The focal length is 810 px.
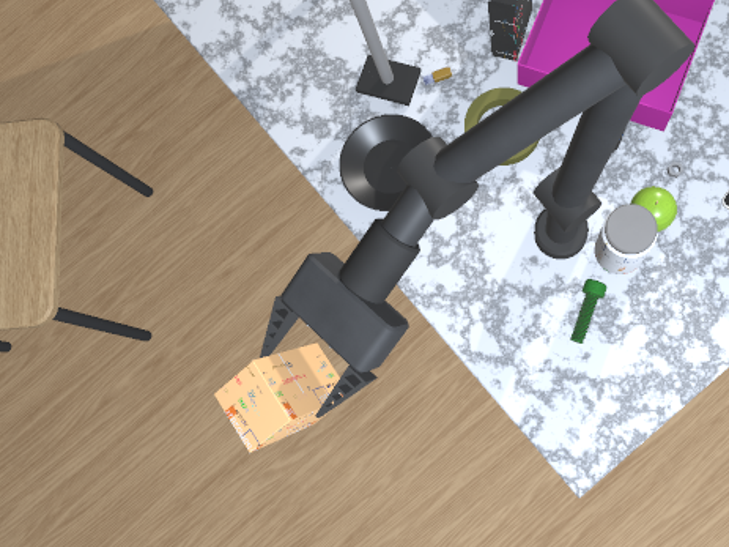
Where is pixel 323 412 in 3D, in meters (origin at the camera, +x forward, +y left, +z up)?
(0.878, 0.044, -0.149)

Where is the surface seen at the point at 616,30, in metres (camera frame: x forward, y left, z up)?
(0.615, -0.196, 0.188)

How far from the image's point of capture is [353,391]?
853 mm

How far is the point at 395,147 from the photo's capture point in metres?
1.21

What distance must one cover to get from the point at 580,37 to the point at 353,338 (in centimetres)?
64.6

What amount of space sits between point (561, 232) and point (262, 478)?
117.7cm

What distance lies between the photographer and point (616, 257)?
1023 millimetres

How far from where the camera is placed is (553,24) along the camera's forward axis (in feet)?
3.95

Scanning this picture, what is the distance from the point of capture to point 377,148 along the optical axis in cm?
121.8

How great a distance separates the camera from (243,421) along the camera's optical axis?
0.85 metres

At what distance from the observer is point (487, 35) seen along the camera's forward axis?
4.013ft

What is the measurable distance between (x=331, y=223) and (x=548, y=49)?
950 millimetres

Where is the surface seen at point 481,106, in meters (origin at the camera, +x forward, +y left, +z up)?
(1.179, -0.171, 0.245)

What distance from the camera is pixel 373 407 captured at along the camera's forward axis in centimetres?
194.4

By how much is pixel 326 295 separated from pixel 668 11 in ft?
2.35

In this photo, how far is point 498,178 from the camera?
117.8cm
